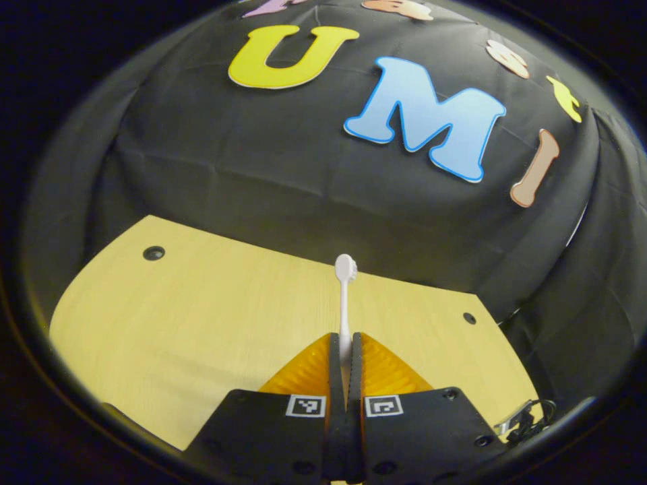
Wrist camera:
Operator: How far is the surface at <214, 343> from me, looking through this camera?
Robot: 10.8 in
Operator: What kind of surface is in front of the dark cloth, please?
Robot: A light wooden tabletop.
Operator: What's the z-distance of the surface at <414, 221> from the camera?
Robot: 21.1 in
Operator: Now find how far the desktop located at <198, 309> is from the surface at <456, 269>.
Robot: 27.8 in
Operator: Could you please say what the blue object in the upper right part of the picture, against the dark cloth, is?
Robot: It is a blue cutout of the letter M.
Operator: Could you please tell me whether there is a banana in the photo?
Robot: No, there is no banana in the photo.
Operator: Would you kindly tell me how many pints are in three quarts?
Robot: There are six pints in three quarts.
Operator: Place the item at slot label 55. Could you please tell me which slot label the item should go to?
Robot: The item should go to slot label 55.
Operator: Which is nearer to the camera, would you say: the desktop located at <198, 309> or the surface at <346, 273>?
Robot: The surface at <346, 273>
